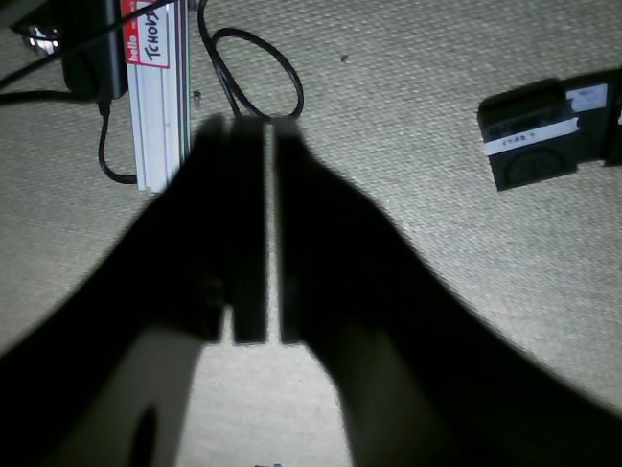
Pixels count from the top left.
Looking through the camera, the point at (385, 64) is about 773 mm away.
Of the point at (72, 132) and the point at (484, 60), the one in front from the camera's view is the point at (484, 60).
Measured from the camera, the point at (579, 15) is 720 mm away.
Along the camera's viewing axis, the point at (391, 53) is 760 mm out.
